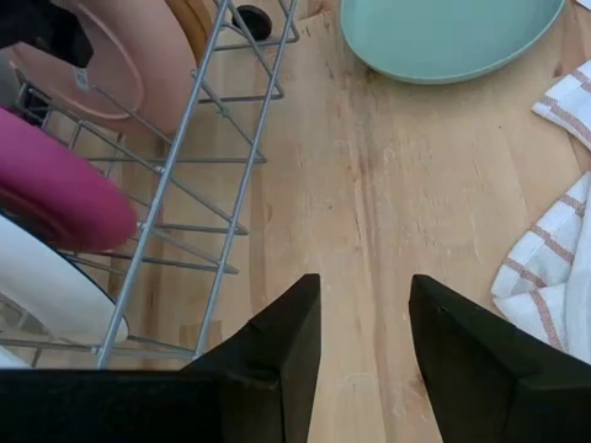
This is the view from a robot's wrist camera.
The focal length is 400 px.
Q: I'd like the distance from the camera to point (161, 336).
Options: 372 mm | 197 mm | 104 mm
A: 372 mm
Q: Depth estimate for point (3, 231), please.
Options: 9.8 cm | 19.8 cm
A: 19.8 cm
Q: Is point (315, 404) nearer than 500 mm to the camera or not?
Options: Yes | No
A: Yes
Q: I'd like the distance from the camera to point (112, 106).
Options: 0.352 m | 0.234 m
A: 0.352 m
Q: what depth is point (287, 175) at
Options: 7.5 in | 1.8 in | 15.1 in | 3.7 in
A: 15.1 in
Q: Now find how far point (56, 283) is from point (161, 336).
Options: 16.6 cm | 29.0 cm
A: 16.6 cm
